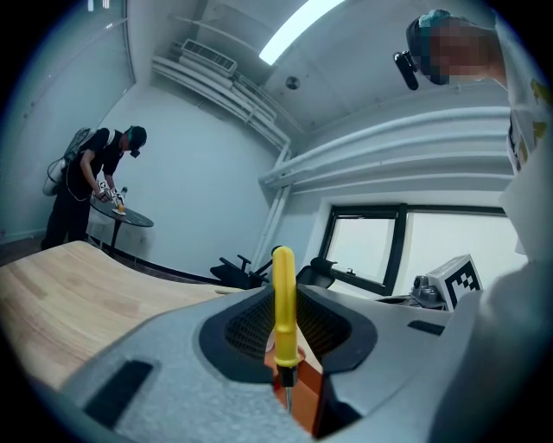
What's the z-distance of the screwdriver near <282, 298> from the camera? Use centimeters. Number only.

10

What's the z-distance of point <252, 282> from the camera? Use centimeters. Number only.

139

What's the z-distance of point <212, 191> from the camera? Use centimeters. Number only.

187

